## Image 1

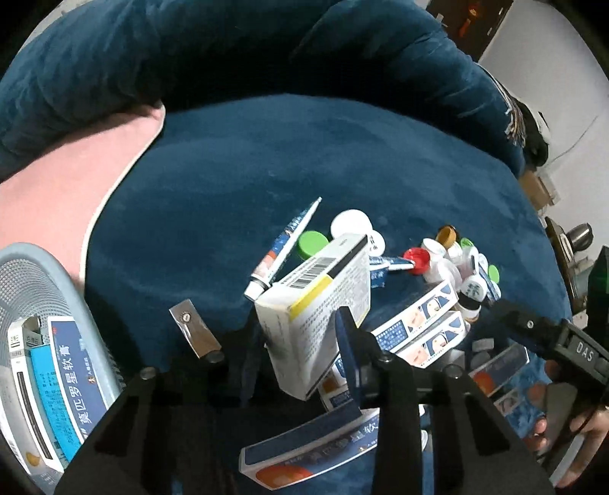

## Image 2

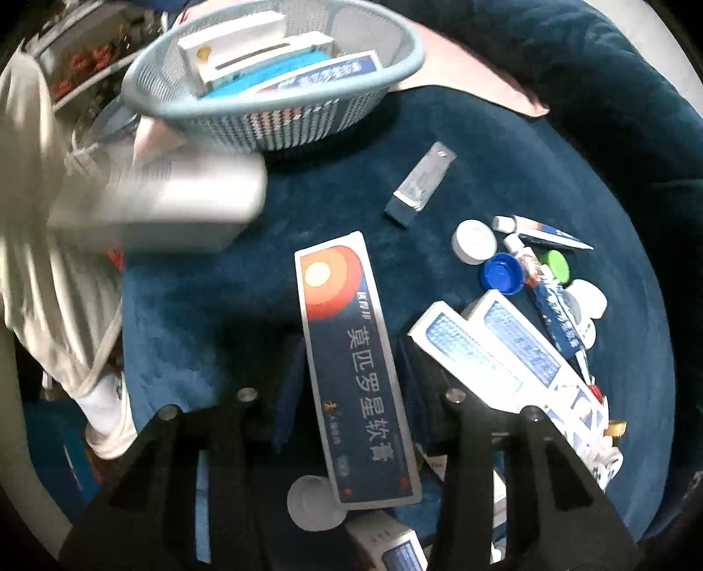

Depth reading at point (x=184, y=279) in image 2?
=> The camera is 14.8 cm from point (x=184, y=279) in image 2.
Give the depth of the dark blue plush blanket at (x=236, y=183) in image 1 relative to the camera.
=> I'd say 25.1 cm.
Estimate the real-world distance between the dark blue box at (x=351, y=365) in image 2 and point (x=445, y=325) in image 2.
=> Roughly 5.0 cm in a straight line.
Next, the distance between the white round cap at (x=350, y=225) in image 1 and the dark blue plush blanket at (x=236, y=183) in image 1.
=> Around 13.6 cm, point to point.
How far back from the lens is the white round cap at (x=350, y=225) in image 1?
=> Roughly 21.7 cm from the viewpoint.
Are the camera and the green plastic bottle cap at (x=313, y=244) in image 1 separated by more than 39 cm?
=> no
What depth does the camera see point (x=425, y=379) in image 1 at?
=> I'd say 6.7 cm.
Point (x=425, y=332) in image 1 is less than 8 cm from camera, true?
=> no
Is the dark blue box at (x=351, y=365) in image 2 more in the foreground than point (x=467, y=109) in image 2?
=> yes
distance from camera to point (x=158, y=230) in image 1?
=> Roughly 19.7 cm.
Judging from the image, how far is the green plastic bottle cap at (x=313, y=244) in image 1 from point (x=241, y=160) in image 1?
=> They're about 15.2 cm apart.
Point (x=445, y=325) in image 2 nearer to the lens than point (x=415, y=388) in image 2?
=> no
